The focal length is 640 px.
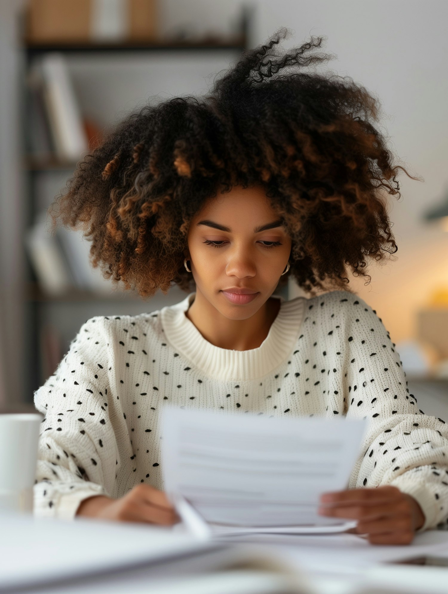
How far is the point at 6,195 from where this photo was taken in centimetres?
271

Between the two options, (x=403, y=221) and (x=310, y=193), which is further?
(x=403, y=221)

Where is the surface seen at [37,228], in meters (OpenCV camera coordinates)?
(-0.79, -0.29, 2.71)

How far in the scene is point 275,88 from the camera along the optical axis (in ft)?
3.37

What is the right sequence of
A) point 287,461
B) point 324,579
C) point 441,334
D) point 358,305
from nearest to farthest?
point 324,579 → point 287,461 → point 358,305 → point 441,334

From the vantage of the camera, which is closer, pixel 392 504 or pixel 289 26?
pixel 392 504

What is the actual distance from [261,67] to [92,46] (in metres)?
1.90

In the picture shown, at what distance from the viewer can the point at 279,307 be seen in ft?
4.25

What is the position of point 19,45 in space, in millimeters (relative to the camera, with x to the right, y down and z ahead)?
(-863, -1061, 2695)

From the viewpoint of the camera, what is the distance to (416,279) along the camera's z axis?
2873 millimetres

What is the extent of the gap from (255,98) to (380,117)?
5.02 feet

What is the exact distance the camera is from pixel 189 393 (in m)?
1.14

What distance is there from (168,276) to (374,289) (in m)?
1.85

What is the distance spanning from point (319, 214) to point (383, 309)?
1925mm

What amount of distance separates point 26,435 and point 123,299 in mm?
2256

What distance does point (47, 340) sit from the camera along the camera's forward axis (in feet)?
9.10

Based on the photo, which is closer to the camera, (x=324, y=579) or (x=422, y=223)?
(x=324, y=579)

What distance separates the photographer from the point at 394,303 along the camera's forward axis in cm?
288

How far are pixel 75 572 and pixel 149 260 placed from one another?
83 cm

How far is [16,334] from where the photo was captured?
2.76 metres

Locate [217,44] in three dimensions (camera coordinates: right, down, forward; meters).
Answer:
(-0.03, -1.07, 2.69)

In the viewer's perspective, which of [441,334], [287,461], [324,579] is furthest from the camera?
[441,334]

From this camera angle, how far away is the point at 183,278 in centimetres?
131
